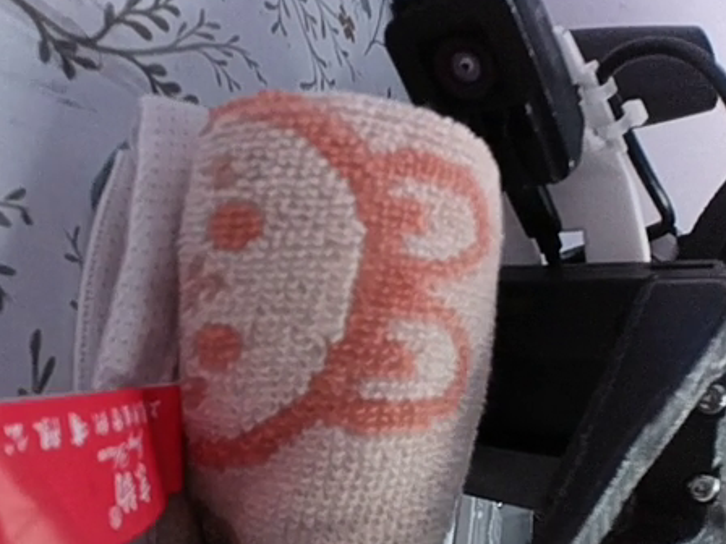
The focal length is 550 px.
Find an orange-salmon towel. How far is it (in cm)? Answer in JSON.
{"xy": [341, 229], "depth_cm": 6.8}
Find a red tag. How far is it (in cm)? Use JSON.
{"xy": [34, 488], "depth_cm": 4.5}
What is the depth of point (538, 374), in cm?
13.0
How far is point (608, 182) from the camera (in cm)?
12.9
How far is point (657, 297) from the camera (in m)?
0.10
